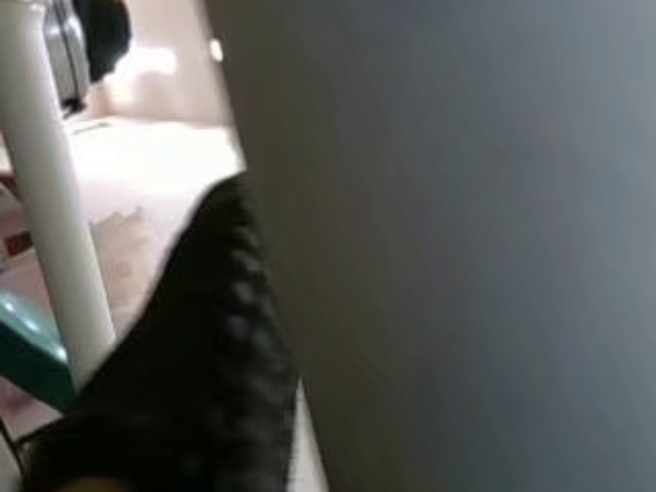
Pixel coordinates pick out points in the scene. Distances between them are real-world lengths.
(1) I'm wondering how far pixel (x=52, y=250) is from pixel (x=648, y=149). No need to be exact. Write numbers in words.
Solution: Fifty-two centimetres
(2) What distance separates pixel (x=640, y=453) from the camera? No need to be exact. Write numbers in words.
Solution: Five centimetres
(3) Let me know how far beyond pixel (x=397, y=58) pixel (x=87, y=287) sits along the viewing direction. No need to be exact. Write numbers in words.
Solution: Fifty centimetres
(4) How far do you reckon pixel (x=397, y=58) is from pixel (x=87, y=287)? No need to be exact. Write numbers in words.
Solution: Fifty-two centimetres
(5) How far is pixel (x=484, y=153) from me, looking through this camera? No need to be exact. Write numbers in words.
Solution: Five centimetres
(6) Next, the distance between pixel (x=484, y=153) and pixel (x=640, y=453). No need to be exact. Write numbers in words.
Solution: Two centimetres
